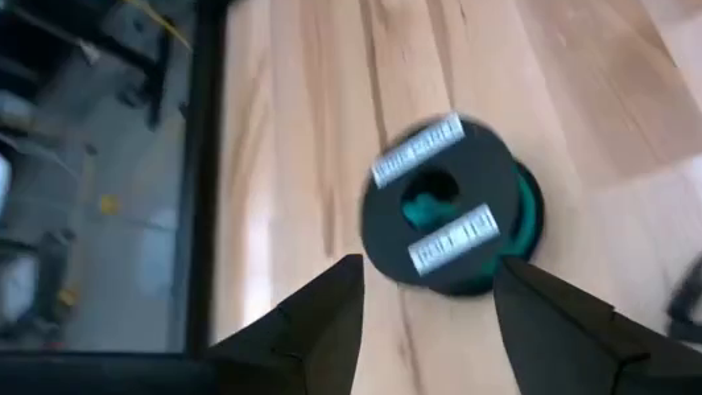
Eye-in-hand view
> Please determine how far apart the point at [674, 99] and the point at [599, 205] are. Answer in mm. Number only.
46
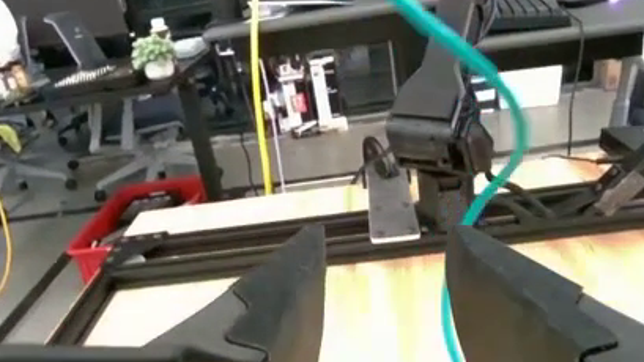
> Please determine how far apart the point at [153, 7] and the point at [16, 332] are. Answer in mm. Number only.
2217
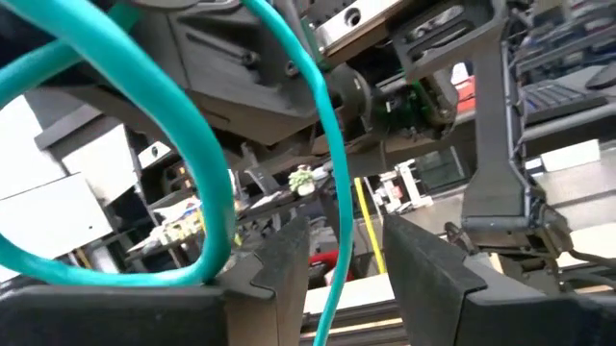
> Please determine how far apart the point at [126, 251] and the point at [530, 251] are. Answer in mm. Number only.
4862
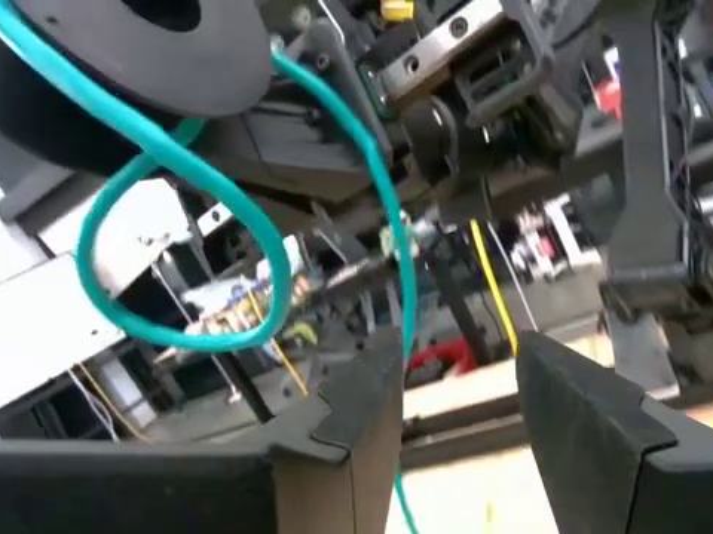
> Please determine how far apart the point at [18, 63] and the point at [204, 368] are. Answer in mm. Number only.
4917
